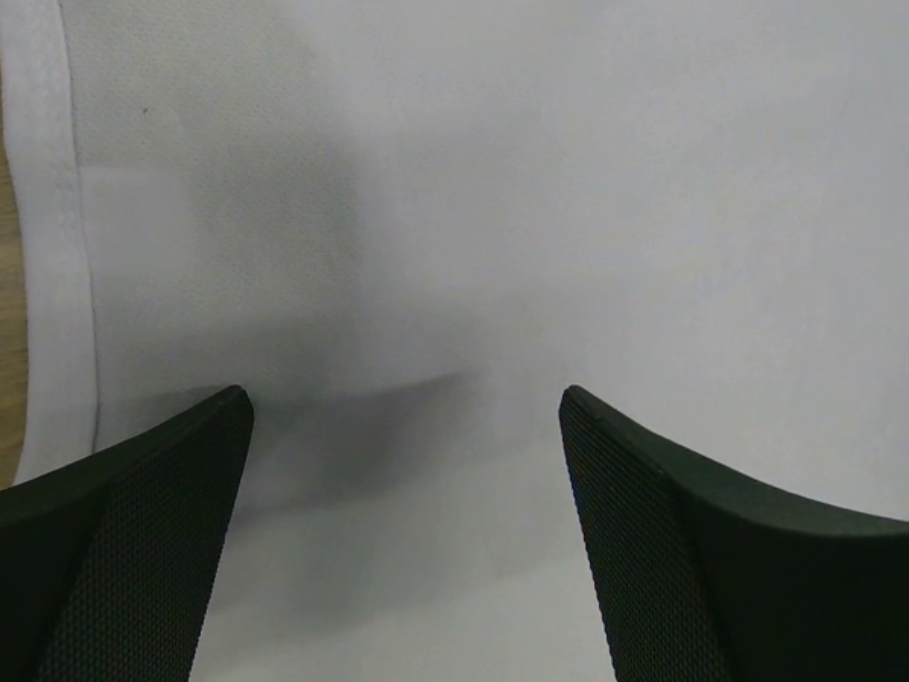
What is the projected distance from the fingertips to the white cloth at (x=411, y=195) along the approach direction? Give it in mm. Digits only.
Answer: 48
how far left-right is the white cloth at (x=411, y=195) relative to the hand
Give it in mm.
Answer: right by 2
